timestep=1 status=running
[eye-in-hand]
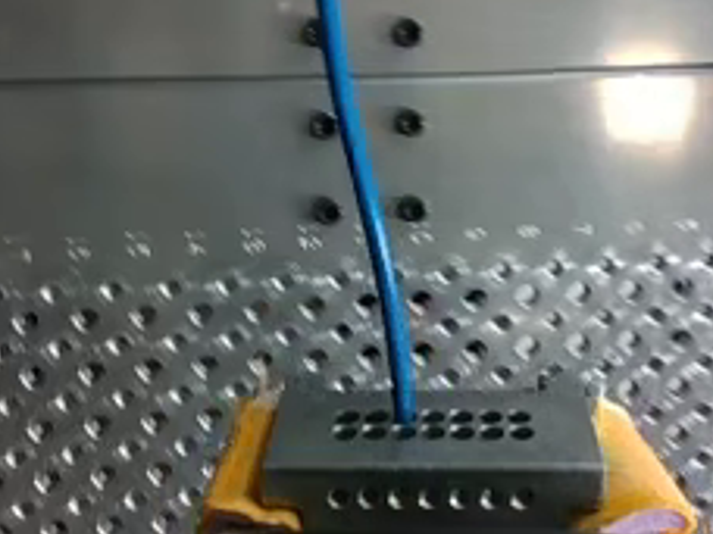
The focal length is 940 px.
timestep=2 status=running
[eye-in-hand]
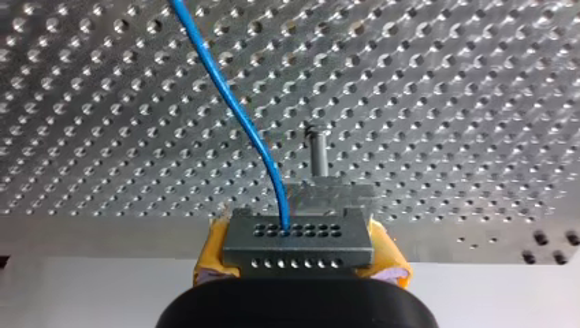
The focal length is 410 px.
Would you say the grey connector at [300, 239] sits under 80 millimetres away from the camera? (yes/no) No.
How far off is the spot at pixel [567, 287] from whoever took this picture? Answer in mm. 463
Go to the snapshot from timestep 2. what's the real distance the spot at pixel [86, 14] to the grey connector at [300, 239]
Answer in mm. 212
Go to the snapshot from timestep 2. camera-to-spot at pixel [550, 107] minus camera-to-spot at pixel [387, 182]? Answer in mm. -51
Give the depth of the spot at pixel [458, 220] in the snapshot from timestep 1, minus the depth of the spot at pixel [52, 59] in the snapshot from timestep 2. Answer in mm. 77
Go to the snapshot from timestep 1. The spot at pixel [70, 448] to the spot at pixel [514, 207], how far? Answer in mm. 185
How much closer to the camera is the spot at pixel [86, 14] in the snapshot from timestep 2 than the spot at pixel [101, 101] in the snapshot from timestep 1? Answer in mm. 83
